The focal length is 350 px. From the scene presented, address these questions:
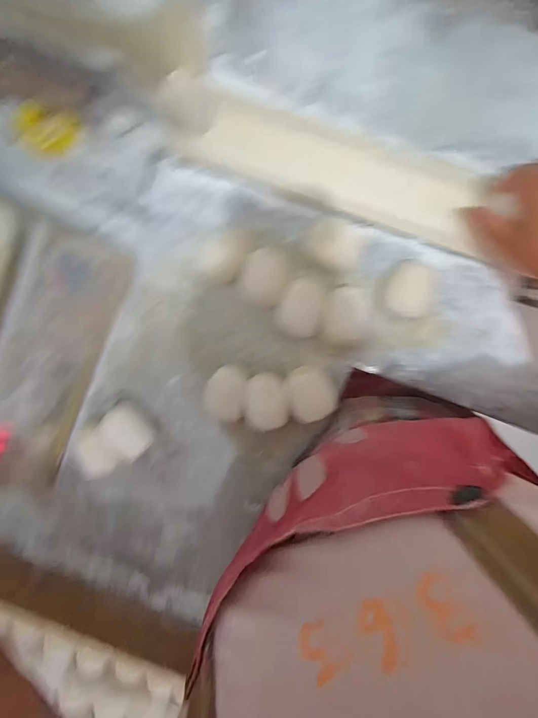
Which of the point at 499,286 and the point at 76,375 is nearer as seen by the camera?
the point at 499,286

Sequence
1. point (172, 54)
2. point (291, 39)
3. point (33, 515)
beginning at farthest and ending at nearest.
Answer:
point (33, 515)
point (291, 39)
point (172, 54)

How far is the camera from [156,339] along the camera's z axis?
448mm

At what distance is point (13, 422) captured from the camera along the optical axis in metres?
0.429

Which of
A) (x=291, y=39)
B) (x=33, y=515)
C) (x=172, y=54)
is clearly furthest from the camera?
(x=33, y=515)

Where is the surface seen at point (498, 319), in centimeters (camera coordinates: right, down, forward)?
(25.8, -4.4, 39.6)

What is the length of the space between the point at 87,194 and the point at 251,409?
1.090 ft

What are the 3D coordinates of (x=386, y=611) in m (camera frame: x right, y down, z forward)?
(0.068, 0.146, 0.204)

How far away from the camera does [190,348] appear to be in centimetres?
43.8

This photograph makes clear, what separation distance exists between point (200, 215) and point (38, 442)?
35.3 centimetres

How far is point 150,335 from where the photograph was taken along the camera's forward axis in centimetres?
44.8

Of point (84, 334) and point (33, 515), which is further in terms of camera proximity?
point (33, 515)

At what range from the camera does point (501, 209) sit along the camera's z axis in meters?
0.345

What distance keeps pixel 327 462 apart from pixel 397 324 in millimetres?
183

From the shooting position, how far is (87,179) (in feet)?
1.407

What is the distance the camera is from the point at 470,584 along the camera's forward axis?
186mm

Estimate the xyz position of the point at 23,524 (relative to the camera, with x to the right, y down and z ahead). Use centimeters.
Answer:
(-35.1, 23.5, 50.3)

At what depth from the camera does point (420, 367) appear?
1.351 feet

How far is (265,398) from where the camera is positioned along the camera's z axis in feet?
1.371

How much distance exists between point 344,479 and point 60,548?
1.506 feet

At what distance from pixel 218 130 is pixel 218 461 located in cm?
39.8

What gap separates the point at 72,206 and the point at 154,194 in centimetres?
10.7
